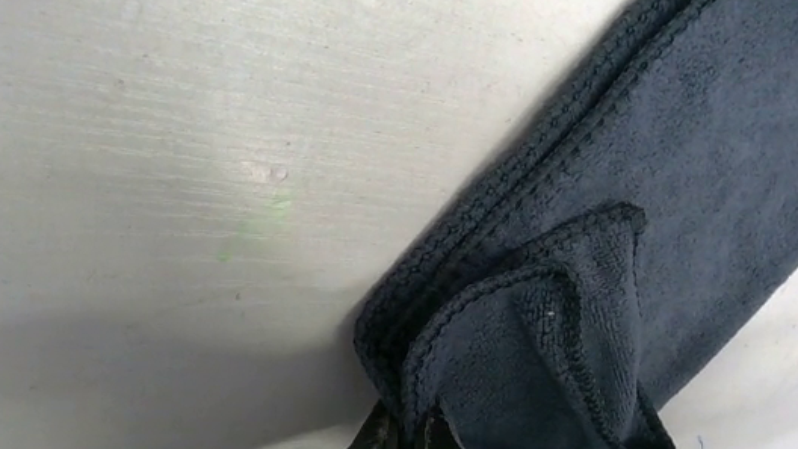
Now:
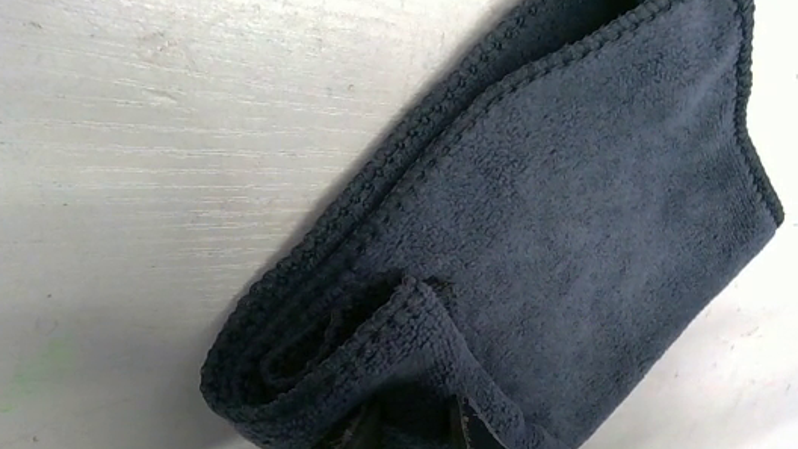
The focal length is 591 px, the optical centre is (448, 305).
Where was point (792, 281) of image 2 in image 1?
out of view
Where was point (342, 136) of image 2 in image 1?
[564, 35]
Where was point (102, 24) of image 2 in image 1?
out of view
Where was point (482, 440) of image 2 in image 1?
on the gripper
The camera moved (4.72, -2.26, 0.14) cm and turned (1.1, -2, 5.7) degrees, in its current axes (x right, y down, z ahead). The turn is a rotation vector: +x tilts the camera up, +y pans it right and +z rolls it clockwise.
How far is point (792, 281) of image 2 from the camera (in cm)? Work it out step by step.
Match in image 1: out of view, so can't triangulate
Depth ≈ 30.6 cm
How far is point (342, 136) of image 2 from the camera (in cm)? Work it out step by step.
Match in image 1: (564, 35)
Lens distortion: small
Without the rotation = (564, 35) rotated by (-1.1, 2, -5.7) degrees = (558, 36)
Parallax in x = 558 − 342 = 216 px
Pixels from centre = 558 − 448 = 110 px
Depth = (focal length × move right − pixels from centre × move ahead) ÷ parallax = (591 × 4.72 − 110 × 0.14) ÷ 216 = (2789.52 − 15.4) ÷ 216 = 2774.12 ÷ 216 = 12.8 cm
